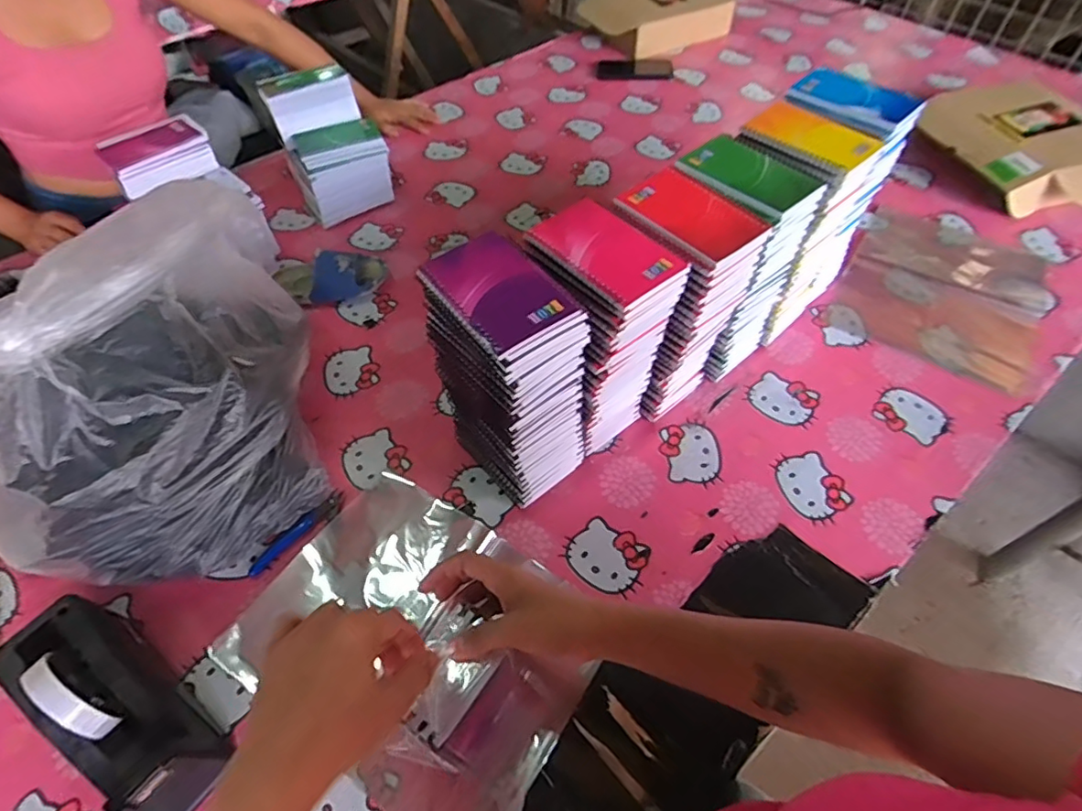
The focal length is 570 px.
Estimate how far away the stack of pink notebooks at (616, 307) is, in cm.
62.0
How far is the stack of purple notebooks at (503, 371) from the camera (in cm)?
59.4
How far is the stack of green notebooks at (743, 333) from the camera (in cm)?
69.3
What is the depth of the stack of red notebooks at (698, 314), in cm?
66.0
